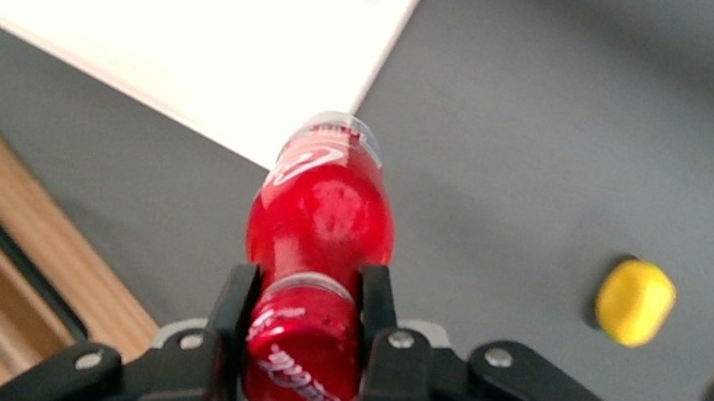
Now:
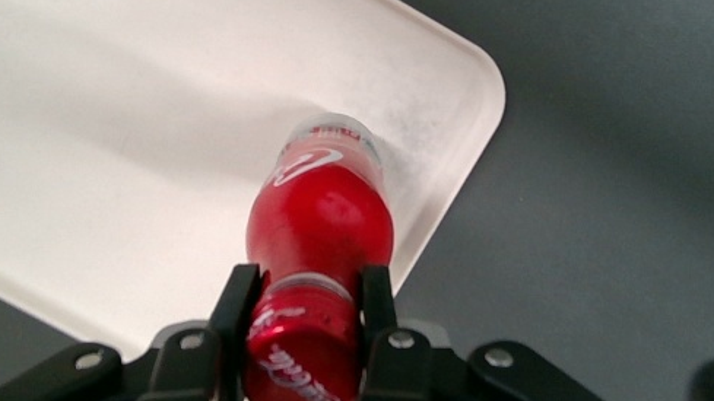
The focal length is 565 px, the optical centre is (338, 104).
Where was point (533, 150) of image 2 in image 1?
out of view
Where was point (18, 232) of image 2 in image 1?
[125, 45]
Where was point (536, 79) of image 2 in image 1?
out of view
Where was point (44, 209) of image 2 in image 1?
[142, 29]
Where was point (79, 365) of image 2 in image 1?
on the gripper
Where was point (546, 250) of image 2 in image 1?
[474, 52]
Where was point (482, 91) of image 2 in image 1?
out of view
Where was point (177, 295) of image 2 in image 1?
[229, 85]
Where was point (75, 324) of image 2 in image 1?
[163, 106]
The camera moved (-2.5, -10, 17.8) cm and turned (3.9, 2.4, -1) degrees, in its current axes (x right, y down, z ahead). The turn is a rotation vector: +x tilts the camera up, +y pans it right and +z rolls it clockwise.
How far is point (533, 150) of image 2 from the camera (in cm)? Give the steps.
Match in image 1: out of view, so can't triangulate
Depth ≈ 34.0 cm
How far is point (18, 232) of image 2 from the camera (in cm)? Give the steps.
Match in image 1: (125, 45)
Lens distortion: small
Without the rotation = (125, 45) rotated by (-3.9, -2.4, 1) degrees = (99, 79)
Disparity in y = 79 - 232 = -153 px
Pixels from centre = 79 - 104 = -25 px
Depth = (focal length · move down - pixels from centre · move ahead) / disparity = (565 · (-10) - (-25) · 17.8) / (-153) = (-5650 - (-445)) / (-153) = -5205 / (-153) = 34.0 cm
